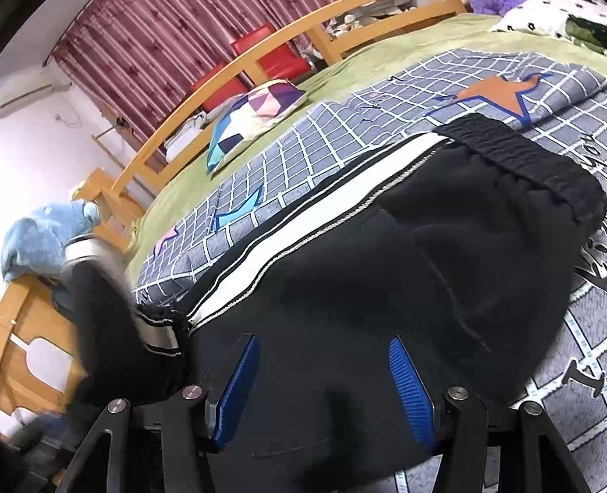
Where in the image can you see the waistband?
(520,157)

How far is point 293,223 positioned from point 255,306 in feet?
0.279

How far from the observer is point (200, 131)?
5.795 feet

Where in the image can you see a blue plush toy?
[43, 240]

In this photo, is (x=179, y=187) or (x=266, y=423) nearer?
(x=266, y=423)

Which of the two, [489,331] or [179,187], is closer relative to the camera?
[489,331]

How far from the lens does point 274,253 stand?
0.823 ft

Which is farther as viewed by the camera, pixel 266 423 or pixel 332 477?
pixel 266 423

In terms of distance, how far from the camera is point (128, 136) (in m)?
2.062

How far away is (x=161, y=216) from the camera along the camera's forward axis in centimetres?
89.7

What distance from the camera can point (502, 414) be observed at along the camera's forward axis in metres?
0.054

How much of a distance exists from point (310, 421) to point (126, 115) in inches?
109.18

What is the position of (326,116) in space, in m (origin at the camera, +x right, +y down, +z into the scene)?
(0.040, -0.253, 0.482)

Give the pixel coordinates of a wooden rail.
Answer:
[319, 30]

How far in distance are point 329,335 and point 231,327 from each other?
0.107 metres

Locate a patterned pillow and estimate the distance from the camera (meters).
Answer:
(253, 113), 0.700 meters

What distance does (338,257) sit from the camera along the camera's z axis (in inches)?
7.70

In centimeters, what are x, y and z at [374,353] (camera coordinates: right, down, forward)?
(4.3, 6.5, 15.3)

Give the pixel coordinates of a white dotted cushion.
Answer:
(560, 16)

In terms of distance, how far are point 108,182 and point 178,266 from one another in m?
1.078

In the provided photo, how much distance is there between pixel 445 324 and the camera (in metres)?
0.135

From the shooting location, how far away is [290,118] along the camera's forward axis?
0.670 metres
